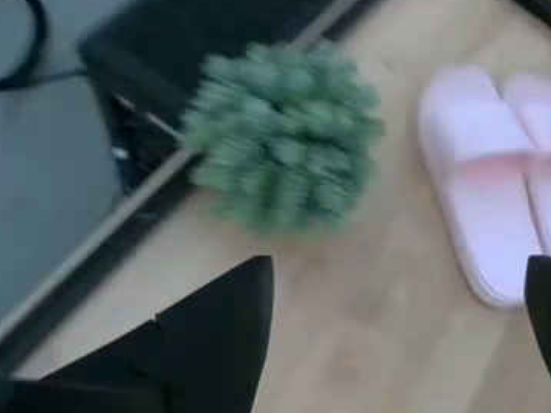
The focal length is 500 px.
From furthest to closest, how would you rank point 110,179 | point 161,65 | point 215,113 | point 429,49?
point 110,179 → point 161,65 → point 429,49 → point 215,113

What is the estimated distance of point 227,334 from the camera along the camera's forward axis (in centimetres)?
8.1

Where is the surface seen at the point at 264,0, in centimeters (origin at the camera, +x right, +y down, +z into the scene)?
(-1.7, -36.3, 87.8)

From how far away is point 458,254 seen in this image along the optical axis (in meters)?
0.453

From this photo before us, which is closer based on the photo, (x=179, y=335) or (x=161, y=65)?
(x=179, y=335)

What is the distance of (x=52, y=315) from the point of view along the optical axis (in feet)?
1.270

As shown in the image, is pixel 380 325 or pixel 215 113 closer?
pixel 215 113

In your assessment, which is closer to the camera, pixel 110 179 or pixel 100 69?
pixel 100 69

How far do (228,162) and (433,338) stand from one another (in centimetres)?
24.0

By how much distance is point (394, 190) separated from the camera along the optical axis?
47.7 cm

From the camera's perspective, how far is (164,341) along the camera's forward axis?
72 mm

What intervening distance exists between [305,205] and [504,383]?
0.252m

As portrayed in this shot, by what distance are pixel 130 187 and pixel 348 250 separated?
30.76 inches

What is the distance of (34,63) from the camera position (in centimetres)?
140.5

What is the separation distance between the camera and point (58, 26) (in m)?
1.491

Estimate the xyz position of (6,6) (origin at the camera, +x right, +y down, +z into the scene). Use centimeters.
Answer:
(-71.5, -54.2, 146.1)

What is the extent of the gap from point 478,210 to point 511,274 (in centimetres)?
6.7

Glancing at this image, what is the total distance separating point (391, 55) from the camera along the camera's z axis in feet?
1.773

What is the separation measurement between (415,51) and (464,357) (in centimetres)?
33.9

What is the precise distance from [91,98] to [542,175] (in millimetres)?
1243

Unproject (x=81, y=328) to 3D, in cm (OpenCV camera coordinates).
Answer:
(-14.0, 9.0, 39.5)

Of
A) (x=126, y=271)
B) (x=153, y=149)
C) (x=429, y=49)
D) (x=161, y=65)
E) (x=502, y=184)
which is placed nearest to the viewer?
(x=126, y=271)

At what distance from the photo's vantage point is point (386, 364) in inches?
16.24
